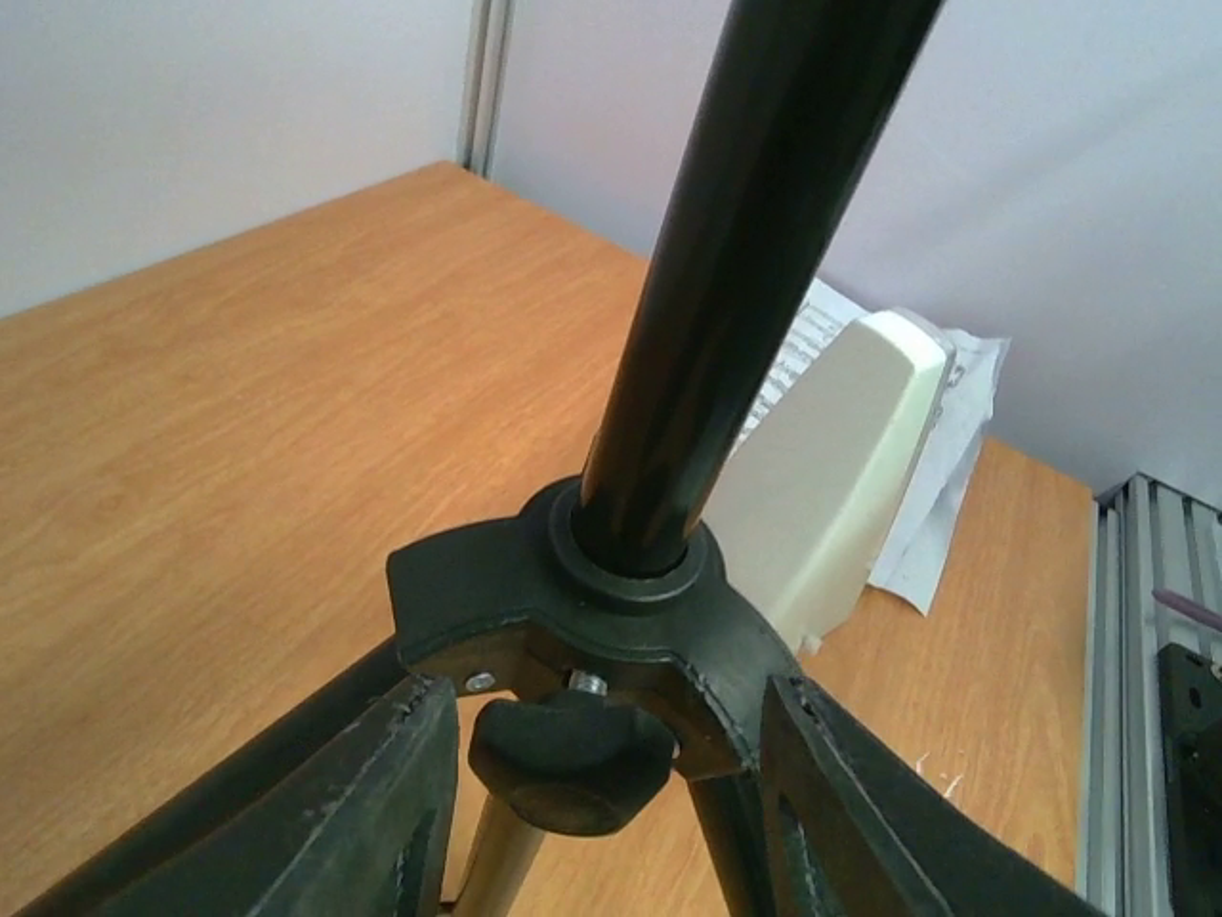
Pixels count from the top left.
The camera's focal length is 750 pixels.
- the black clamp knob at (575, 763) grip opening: 26 mm.
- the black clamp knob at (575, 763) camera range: 95 mm.
